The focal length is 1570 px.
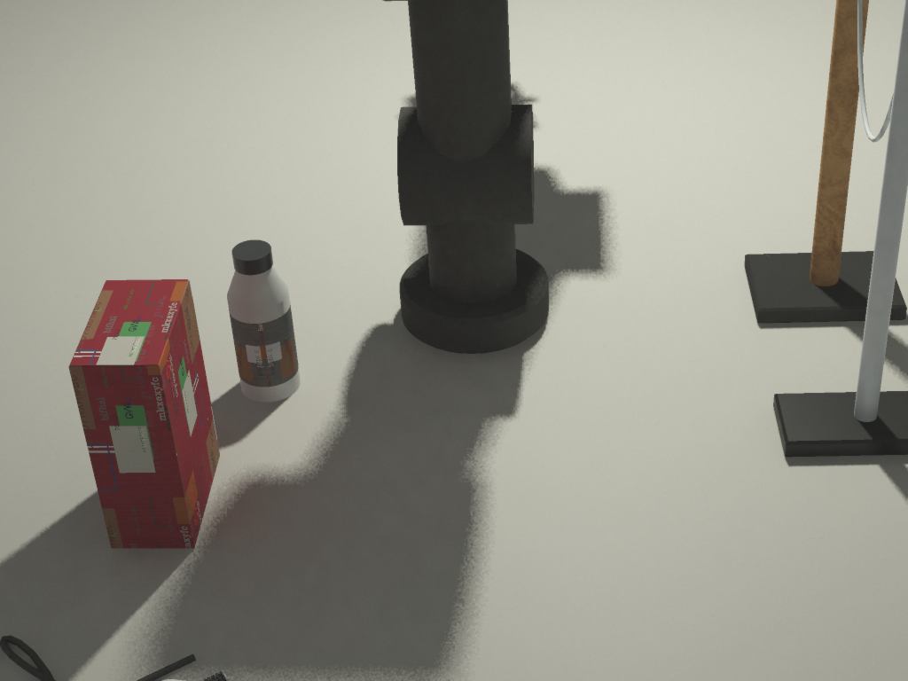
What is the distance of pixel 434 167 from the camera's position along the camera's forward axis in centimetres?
120.0

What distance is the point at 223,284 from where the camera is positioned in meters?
1.385

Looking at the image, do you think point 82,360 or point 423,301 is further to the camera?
point 423,301

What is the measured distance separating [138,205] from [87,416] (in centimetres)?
50.7

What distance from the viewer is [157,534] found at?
3.596ft

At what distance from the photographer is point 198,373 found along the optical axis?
44.01 inches

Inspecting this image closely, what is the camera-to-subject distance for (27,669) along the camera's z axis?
1.011 metres

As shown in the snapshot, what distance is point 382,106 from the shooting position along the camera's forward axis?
1.655 meters

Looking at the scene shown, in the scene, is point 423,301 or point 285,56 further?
point 285,56

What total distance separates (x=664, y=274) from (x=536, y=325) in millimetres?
143

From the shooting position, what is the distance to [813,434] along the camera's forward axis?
114.9cm

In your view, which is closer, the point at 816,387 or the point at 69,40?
the point at 816,387

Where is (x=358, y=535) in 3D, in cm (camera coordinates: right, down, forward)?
(-6.7, 13.8, 110.6)

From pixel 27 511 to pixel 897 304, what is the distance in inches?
27.81

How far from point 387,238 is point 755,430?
0.416 metres

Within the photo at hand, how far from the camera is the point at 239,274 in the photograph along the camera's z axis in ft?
3.894

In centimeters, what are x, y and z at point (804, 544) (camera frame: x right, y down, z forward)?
(24.1, 14.0, 107.6)

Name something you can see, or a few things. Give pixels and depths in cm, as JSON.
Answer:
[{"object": "bottle", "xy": [262, 324], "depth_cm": 119.7}]
